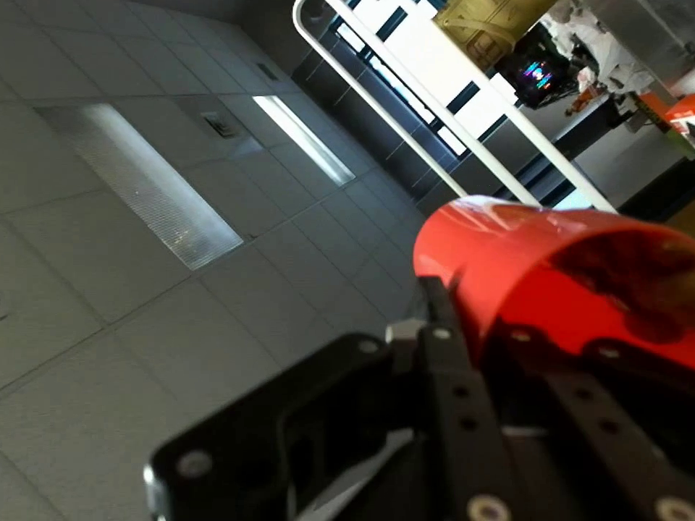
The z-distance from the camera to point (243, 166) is 147.7 in.
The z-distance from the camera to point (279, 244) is 132.4 in.
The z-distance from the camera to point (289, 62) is 246.2 in.
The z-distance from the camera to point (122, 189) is 104.6 in.
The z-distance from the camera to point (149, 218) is 104.0 in.
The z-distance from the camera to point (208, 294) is 101.0 in.
